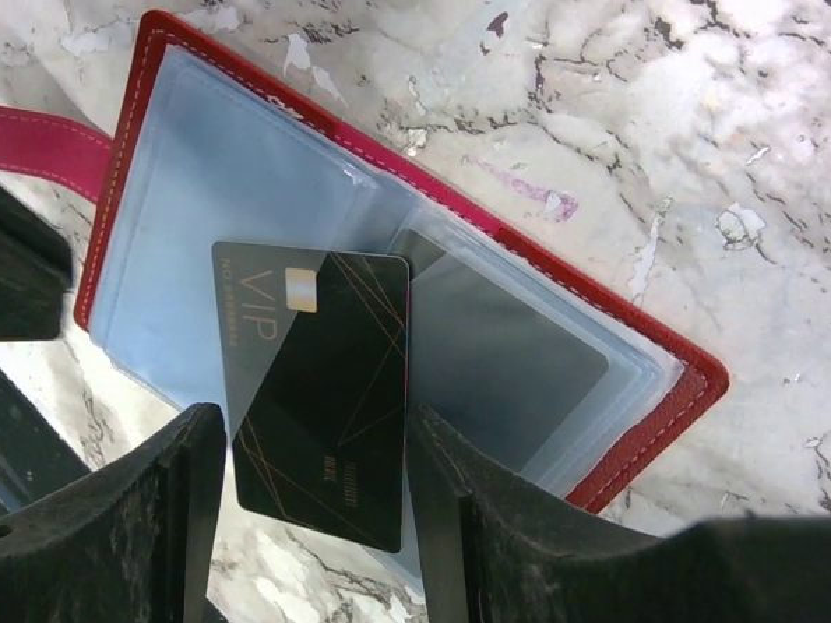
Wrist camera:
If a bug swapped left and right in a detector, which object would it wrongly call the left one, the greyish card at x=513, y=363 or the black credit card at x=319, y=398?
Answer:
the greyish card
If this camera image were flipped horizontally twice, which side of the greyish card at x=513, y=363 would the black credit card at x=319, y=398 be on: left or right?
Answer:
left
